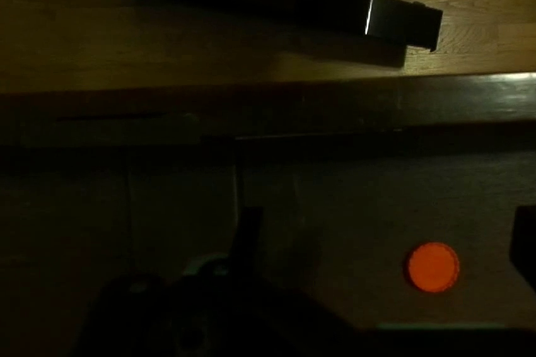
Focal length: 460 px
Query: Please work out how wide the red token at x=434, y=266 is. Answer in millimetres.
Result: 36
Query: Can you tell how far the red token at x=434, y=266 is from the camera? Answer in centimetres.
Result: 29.7
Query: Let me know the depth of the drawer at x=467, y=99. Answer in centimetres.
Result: 19.9
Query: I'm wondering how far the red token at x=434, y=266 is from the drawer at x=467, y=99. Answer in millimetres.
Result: 136
